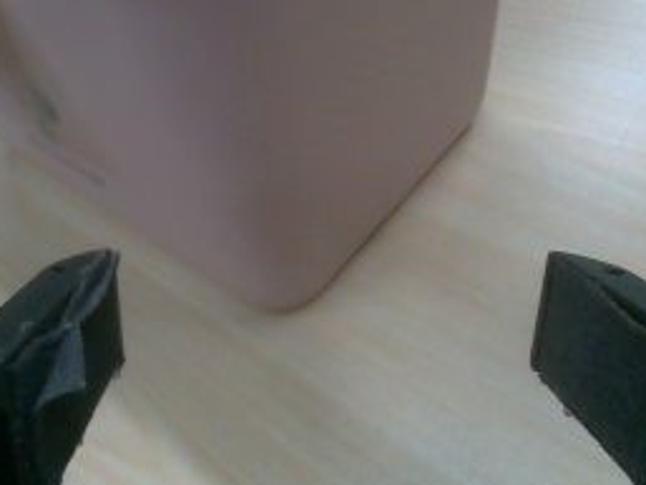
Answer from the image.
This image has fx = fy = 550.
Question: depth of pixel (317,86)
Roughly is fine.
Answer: Approximately 14 cm.

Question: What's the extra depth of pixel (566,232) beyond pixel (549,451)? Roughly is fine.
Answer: Approximately 5 cm.

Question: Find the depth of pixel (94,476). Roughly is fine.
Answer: Approximately 16 cm.

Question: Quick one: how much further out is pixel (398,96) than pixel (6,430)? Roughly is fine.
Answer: Approximately 12 cm.

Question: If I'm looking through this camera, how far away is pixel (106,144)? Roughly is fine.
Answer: Approximately 17 cm.

